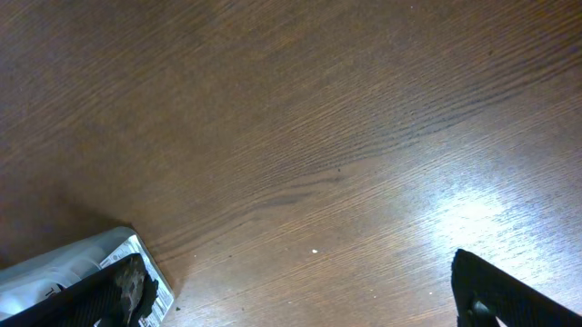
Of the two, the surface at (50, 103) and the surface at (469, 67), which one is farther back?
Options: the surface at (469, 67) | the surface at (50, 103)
the surface at (50, 103)

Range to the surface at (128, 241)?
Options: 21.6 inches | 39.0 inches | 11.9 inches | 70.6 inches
11.9 inches

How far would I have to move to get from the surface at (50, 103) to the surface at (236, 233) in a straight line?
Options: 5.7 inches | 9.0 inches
9.0 inches

